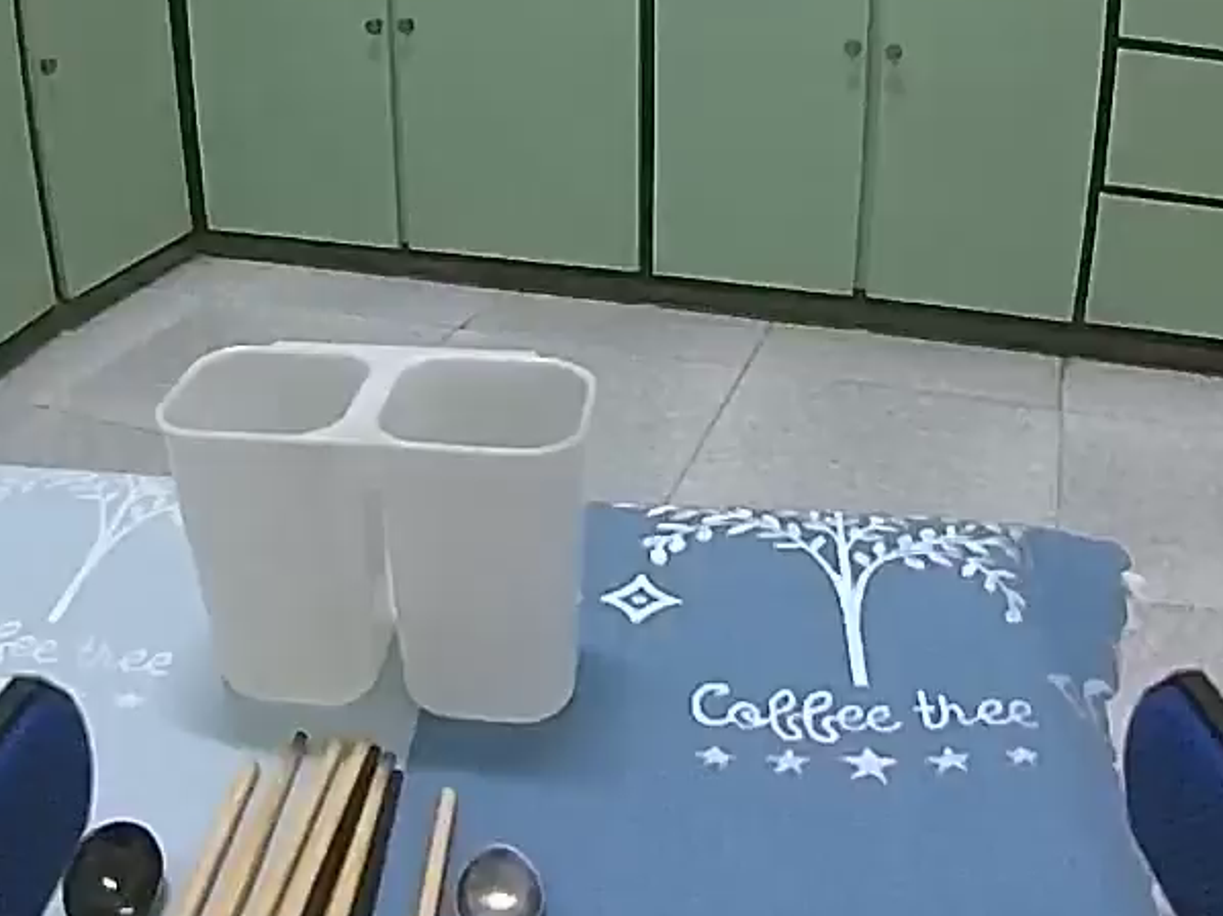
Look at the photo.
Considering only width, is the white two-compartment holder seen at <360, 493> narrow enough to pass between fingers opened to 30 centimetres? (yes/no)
Yes.

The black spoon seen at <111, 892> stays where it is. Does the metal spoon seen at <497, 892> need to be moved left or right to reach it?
Left.

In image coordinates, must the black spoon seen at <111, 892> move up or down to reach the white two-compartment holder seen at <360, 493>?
Up.

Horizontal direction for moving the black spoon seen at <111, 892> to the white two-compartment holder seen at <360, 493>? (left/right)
Right.

